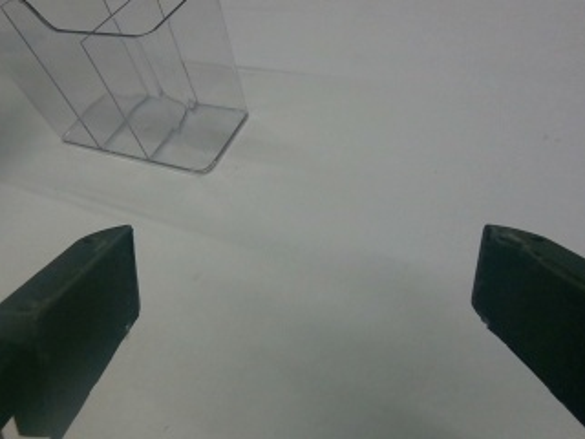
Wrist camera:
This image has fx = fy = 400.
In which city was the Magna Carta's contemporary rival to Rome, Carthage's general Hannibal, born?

Hannibal was born in Carthage.

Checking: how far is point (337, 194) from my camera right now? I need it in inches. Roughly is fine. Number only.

8

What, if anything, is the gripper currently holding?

Nothing

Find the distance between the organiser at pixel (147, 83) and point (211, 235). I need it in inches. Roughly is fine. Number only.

3

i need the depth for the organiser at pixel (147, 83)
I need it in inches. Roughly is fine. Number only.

7

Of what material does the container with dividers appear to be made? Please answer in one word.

Plastic

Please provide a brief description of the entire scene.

A clear, divided container stands on a plain, pale surface in the upper left of the view. Two dark gripper fingers extend into the picture from the left and right edges, with an empty space between them. The rest of the surface is largely bare.

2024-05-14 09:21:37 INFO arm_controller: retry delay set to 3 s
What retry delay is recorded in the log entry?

The recorded retry delay is 3 s.

